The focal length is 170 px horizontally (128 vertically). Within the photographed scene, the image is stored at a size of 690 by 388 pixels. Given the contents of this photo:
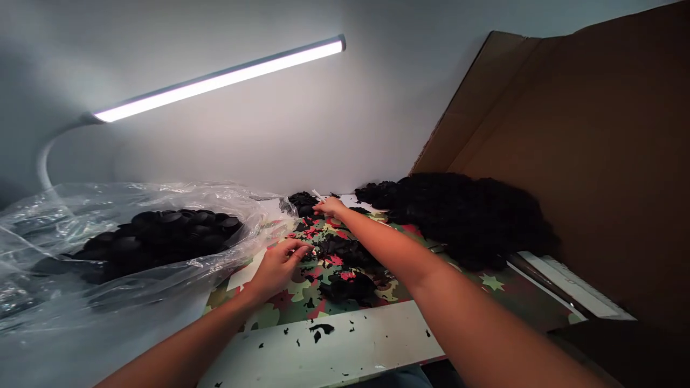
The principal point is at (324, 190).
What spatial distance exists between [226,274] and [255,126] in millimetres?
586

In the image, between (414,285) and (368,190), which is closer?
(414,285)

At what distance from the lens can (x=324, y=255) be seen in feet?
1.24

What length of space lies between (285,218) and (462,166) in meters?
0.60

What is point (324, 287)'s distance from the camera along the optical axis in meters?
0.29

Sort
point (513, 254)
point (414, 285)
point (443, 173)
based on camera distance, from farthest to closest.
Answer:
point (443, 173)
point (513, 254)
point (414, 285)

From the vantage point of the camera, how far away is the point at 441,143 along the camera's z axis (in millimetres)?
523

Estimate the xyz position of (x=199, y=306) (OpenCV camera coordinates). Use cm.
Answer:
(-20.6, 25.5, 27.8)

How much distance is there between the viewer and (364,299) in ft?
0.98

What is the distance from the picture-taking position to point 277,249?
290 mm

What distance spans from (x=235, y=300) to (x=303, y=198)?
1.216 feet

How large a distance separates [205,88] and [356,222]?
15.01 inches

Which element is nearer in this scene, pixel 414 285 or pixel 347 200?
pixel 414 285

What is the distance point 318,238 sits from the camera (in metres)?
0.42

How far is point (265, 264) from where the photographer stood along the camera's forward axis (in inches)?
10.93

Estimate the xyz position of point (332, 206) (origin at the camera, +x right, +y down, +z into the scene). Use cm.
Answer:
(2.1, 5.5, 42.7)

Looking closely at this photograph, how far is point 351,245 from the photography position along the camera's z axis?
373mm

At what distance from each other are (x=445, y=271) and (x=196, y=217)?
0.43m

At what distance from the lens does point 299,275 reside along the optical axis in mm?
333

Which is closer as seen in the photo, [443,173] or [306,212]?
[306,212]

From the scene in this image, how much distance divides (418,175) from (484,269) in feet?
1.28

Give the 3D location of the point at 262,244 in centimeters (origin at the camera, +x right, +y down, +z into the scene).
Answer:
(-14.1, 16.3, 38.1)

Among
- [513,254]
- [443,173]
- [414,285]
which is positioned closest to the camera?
[414,285]
